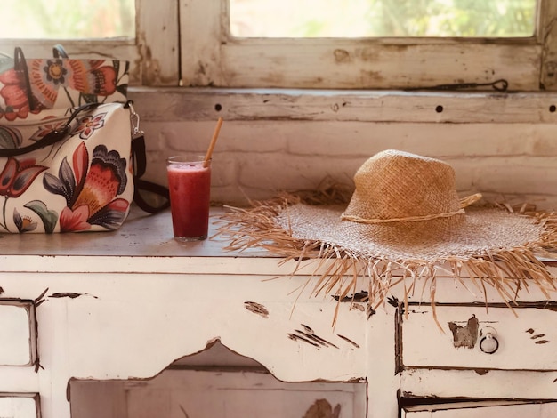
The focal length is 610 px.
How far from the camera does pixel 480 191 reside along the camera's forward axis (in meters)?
1.30

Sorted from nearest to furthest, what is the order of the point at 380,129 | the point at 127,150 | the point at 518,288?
the point at 518,288 → the point at 127,150 → the point at 380,129

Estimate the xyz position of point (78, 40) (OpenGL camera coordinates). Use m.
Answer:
(-0.45, 0.38, -1.37)

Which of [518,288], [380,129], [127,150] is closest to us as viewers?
[518,288]

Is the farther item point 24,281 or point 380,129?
point 380,129

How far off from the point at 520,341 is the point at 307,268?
0.34 m

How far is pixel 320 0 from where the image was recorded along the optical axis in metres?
1.36

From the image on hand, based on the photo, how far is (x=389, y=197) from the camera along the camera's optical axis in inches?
40.0

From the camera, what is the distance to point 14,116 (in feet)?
3.62

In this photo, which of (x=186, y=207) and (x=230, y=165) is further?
(x=230, y=165)

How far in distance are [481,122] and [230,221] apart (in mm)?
575

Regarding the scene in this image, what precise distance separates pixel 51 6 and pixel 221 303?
854mm

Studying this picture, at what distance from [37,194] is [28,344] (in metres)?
0.25

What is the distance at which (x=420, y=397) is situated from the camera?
961 millimetres

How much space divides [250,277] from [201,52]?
63cm

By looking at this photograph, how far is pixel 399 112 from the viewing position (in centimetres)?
128

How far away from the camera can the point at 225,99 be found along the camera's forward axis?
4.25ft

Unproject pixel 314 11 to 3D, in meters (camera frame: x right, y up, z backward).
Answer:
(0.08, 0.44, -1.36)

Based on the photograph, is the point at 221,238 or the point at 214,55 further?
the point at 214,55

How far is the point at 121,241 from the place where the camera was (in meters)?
1.02

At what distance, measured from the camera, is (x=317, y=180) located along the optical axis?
1321 millimetres

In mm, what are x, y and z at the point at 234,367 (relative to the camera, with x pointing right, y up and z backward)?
(-103, -373, -1432)

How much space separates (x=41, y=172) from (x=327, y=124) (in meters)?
0.58
